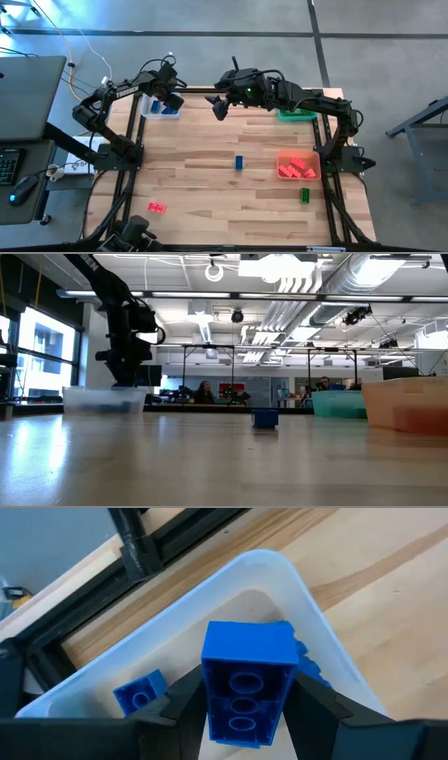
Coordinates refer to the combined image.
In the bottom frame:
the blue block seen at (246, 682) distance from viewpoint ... 0.08 m
